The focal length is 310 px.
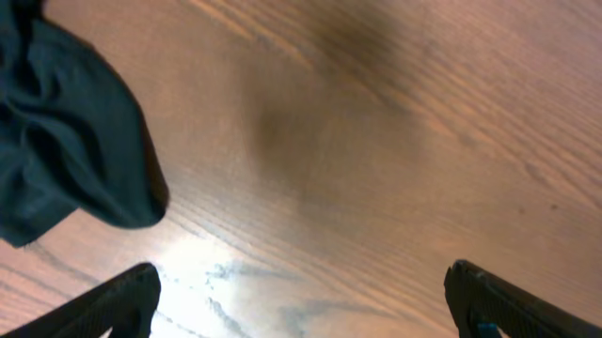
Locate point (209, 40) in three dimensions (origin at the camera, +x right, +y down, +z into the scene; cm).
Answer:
(-8.5, -11.6, 27.4)

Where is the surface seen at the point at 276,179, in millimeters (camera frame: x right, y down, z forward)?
(-25, 9, 278)

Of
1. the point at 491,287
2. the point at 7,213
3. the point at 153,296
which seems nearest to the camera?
the point at 491,287

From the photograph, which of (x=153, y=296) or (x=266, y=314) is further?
(x=266, y=314)

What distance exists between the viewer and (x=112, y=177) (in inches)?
9.60

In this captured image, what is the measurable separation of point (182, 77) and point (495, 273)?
355mm

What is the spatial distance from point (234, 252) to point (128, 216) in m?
0.091

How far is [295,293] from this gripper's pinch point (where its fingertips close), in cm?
19.6

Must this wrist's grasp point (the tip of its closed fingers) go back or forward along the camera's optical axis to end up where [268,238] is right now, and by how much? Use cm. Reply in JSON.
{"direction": "forward", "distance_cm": 17.9}

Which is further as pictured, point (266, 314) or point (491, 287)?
point (266, 314)

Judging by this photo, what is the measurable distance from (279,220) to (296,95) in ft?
0.381

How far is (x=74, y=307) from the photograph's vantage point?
64 mm

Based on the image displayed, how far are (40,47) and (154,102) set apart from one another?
9.8 centimetres

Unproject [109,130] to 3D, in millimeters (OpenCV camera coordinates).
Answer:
(-160, -33, 251)

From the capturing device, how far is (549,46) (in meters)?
0.325

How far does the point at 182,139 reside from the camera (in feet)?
0.876

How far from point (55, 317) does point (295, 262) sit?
0.227 m

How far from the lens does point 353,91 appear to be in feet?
0.957

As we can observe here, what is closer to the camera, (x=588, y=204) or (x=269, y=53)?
(x=269, y=53)

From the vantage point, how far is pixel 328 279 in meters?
0.280

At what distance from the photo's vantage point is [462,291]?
87 mm

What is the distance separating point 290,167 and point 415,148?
4.88 inches

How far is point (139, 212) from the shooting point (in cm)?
24.7

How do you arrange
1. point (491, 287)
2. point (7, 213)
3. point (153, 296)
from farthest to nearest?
point (7, 213)
point (153, 296)
point (491, 287)

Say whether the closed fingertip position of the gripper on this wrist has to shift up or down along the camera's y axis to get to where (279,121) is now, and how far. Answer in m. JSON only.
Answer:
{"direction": "up", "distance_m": 0.078}

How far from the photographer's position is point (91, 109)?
250 millimetres

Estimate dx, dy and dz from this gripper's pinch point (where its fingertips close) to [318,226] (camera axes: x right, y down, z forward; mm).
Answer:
(15, 19, 186)
